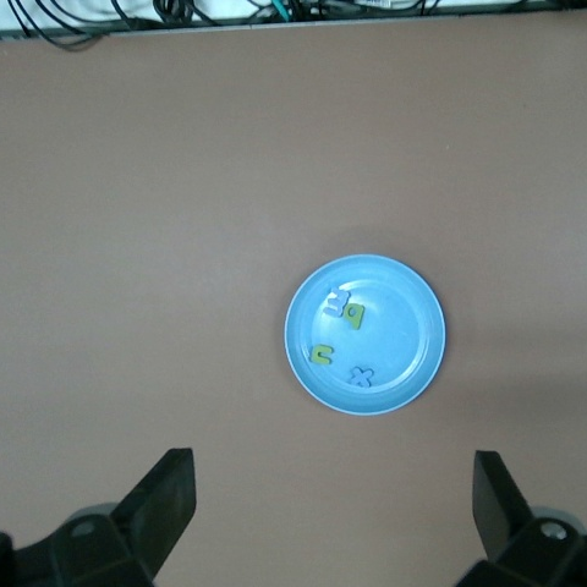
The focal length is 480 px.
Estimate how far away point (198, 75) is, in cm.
62.3
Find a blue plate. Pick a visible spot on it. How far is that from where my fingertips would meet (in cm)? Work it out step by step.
Where the fingertips would meet: pixel (333, 477), depth ≈ 16.4 cm
Blue plate: pixel (366, 330), depth ≈ 61.0 cm
Forward = object depth − fingertip depth = 61.0 − 16.4 = 44.6 cm
Right of the fingertips ≈ 1.4 cm
Down from the fingertips ≈ -2.1 cm
Total distance = √(forward² + right² + down²) = √(44.6² + 1.4² + (-2.1)²) = 44.7 cm
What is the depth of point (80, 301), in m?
0.632
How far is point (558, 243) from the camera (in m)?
0.602
